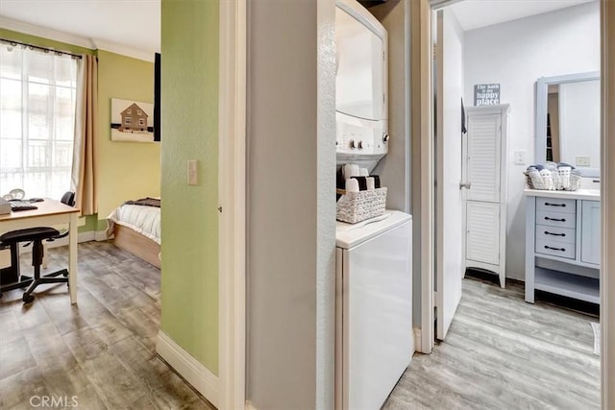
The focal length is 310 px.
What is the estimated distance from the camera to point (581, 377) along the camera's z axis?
1645 mm

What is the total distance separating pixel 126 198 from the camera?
454 cm

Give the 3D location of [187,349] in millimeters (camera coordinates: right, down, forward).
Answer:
(-615, 746, 1616)

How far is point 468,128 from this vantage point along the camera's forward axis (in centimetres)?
298

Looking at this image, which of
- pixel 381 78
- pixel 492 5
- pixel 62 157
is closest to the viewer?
pixel 381 78

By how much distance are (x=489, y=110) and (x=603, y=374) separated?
2.30m

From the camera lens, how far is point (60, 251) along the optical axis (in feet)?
12.6

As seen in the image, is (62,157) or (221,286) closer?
(221,286)

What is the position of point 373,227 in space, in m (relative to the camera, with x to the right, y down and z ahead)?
(0.28, 0.10, 1.35)

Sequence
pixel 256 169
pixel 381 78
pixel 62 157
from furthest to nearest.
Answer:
pixel 62 157
pixel 381 78
pixel 256 169

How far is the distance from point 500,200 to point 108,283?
363cm

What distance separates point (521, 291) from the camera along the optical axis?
109 inches

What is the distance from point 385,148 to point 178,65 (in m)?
1.17

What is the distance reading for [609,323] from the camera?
1.07 m

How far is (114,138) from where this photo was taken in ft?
14.2

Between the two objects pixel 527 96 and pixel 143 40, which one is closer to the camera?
pixel 527 96

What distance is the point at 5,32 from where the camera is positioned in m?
3.50

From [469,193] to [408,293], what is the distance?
1.81 metres

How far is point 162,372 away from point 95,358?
0.44 meters

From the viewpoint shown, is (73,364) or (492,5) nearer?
(73,364)

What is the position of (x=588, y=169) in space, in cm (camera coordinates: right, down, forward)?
(233, -30, 261)

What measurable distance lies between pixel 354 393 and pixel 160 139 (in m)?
1.55

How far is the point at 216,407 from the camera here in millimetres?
1428
